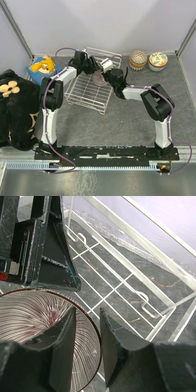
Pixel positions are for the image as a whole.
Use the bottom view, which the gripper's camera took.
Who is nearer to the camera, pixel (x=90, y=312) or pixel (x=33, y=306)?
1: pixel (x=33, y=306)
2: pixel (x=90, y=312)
1
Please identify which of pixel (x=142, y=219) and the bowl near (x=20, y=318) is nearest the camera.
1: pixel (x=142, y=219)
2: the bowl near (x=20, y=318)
2
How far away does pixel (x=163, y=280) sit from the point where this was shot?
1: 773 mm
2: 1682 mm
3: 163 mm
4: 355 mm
4
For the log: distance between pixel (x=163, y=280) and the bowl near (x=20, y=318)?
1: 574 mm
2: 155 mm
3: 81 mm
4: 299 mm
4
